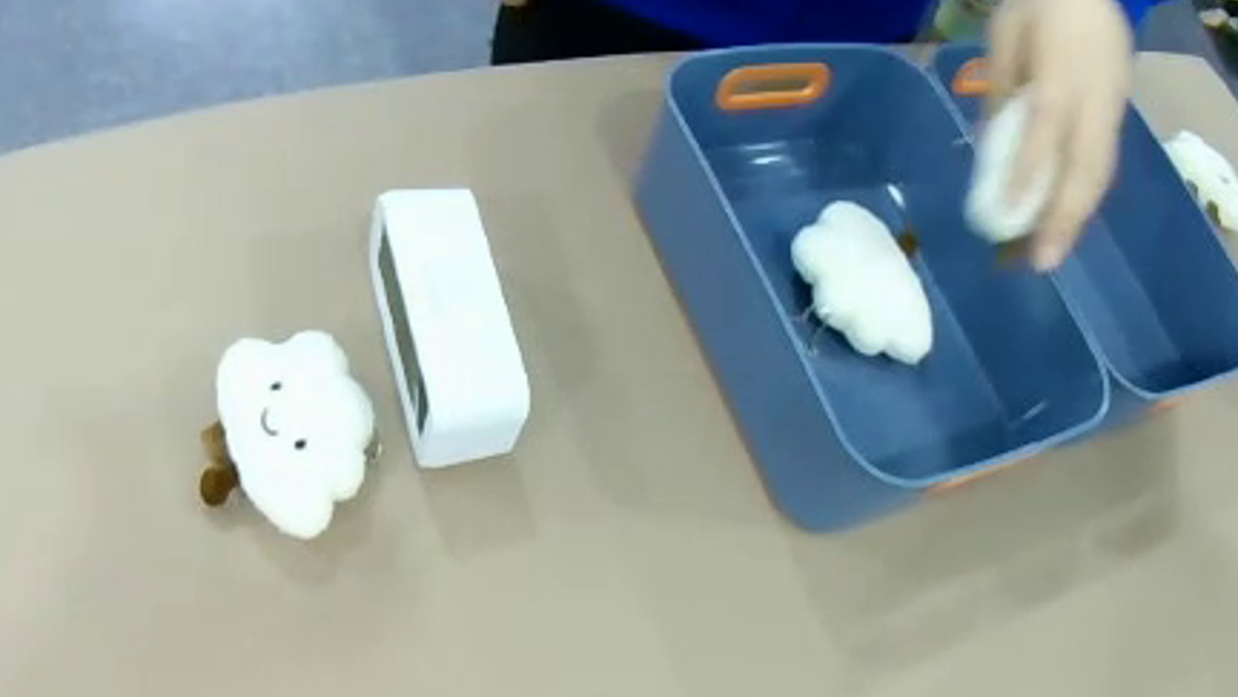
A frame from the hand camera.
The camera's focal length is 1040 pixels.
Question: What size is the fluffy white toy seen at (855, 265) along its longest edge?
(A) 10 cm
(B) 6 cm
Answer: (A)

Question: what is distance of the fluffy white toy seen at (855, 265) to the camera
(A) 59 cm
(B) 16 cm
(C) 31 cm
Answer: (A)

